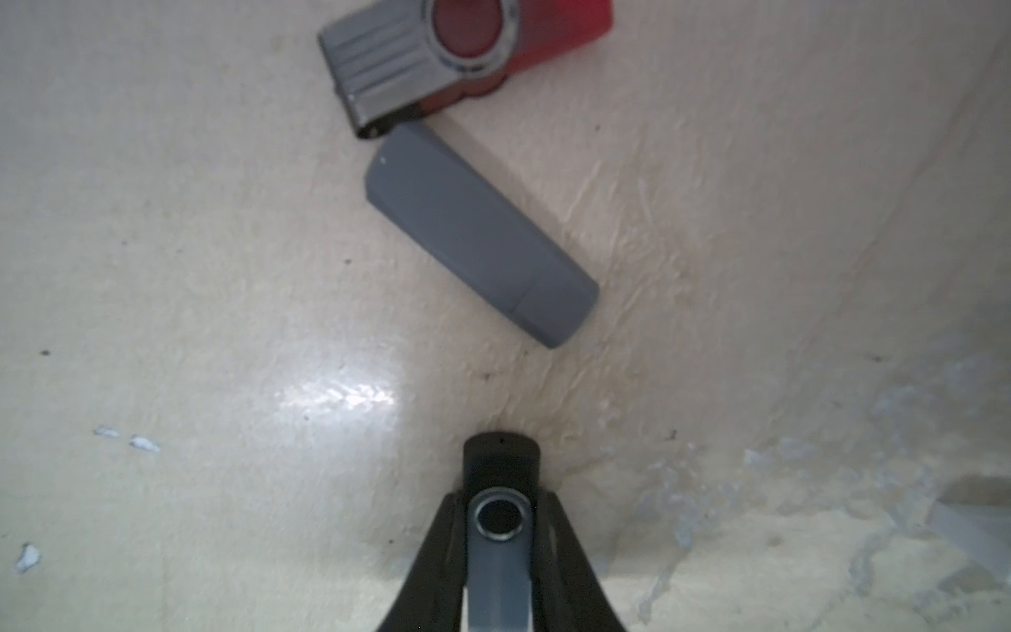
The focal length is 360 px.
- Figure out whether the black swivel flash drive seen at (x=502, y=464) or the red swivel drive seen at (x=466, y=56) is nearer the camera.
- the red swivel drive
- Please tell me how long the grey capped drive seen at (x=480, y=236) is.
- 5.5 cm
- Before the grasp: does the grey capped drive seen at (x=480, y=236) fit within a 0.84 cm grip aperture? Answer yes or no.
- no
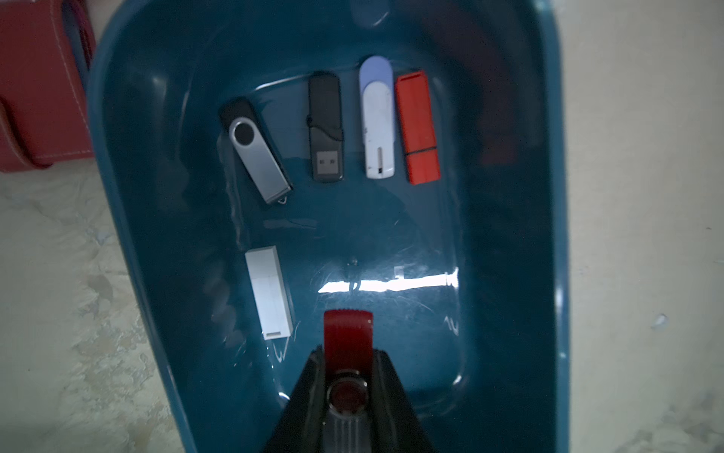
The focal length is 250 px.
- Figure out whether the white drive seen at (x=270, y=292) or the teal storage box seen at (x=513, y=235) is nearer the camera.
- the teal storage box
- Please tell me how long the white drive seen at (x=270, y=292) is.
- 5.6 cm
- Before the grasp: does the white drive seen at (x=270, y=292) fit within a 0.9 cm grip aperture? Answer yes or no.
- no
